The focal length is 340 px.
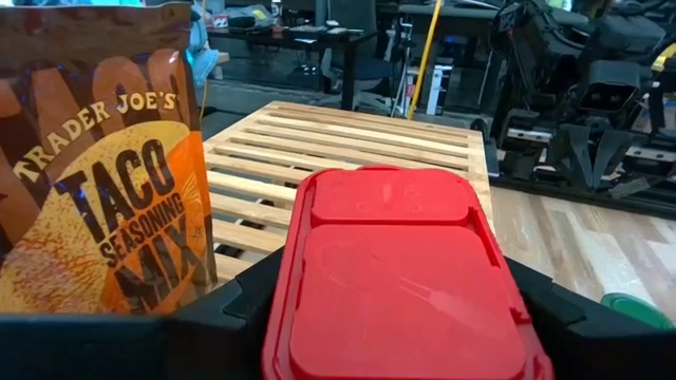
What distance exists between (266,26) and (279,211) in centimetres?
192.3

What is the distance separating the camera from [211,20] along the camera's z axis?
1.874 metres

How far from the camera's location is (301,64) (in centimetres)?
317.5

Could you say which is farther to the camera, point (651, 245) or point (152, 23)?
point (651, 245)

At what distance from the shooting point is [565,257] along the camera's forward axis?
461 millimetres

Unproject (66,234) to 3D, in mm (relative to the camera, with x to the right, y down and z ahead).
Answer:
(-72, 11, 89)

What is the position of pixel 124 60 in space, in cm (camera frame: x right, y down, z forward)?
(-6.3, -3.8, 9.8)

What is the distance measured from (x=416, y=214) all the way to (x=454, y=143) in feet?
0.968

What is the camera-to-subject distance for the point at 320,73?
2.986 meters

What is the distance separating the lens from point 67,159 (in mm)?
87

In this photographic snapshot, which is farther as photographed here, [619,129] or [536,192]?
[536,192]

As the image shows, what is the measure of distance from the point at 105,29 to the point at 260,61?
350.3 cm

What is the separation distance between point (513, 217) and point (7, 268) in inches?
22.92

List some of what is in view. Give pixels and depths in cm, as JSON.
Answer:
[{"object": "red tin", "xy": [407, 280], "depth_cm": 6.4}, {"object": "orange-and-brown packet", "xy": [100, 168], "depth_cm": 9.6}]

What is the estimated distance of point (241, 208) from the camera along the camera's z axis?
22.5 centimetres

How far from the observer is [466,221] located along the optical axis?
7.9cm

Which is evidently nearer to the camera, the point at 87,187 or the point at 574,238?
the point at 87,187

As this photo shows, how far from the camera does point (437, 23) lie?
90.5 cm
